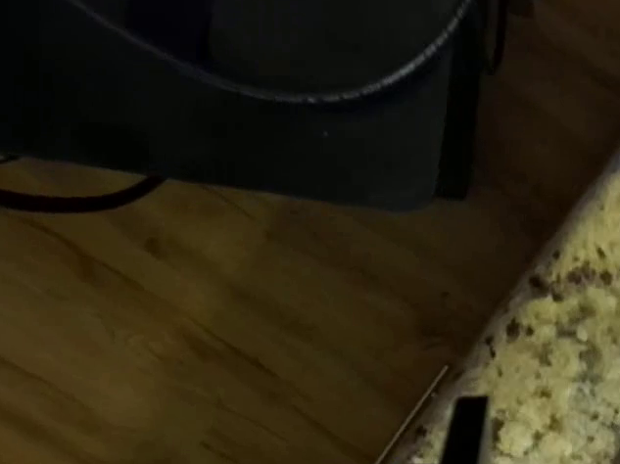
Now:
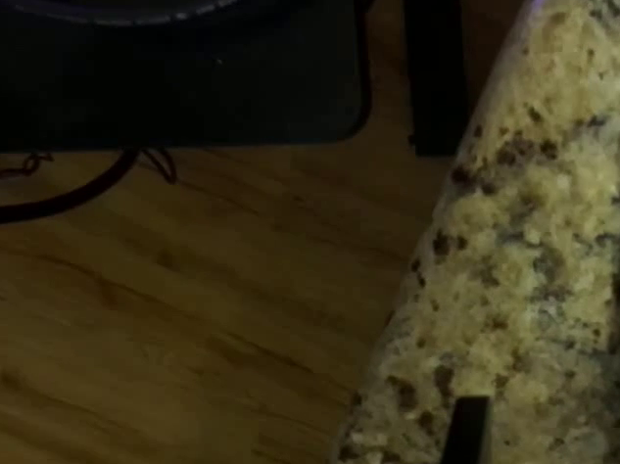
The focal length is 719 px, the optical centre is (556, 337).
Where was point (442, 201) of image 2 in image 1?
[518, 297]
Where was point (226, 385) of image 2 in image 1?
[188, 375]
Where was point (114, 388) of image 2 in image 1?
[73, 360]
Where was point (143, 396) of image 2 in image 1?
[101, 374]
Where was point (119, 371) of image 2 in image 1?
[81, 345]
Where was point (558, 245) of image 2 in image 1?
[600, 344]
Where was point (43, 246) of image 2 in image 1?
[30, 212]
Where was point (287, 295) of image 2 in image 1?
[266, 299]
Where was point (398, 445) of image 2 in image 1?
out of view
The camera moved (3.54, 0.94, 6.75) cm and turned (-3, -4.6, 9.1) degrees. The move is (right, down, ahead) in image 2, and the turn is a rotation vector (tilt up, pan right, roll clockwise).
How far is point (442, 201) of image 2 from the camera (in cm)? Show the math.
Match in image 1: (518, 297)
Lens distortion: small
With the camera's turn undone = (518, 297) rotated by (3, 4.6, -9.1) degrees = (567, 261)
Shift in x = 567 − 442 = 125 px
Pixels from centre = 567 − 556 = 11 px
Depth = (focal length × move right − pixels from centre × move ahead) / shift = (719 × 3.54 − 11 × 6.75) / 125 = (2545.26 − 74.25) / 125 = 2471.01 / 125 = 19.8 cm
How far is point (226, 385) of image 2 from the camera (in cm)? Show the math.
Match in image 1: (188, 375)
Lens distortion: small
With the camera's turn undone = (188, 375) rotated by (3, 4.6, -9.1) degrees = (266, 388)
Shift in x = 266 − 226 = 40 px
Pixels from centre = 266 − 556 = -290 px
Depth = (focal length × move right − pixels from centre × move ahead) / shift = (719 × 3.54 − (-290) × 6.75) / 40 = (2545.26 − (-1957.5)) / 40 = 4502.76 / 40 = 112.6 cm
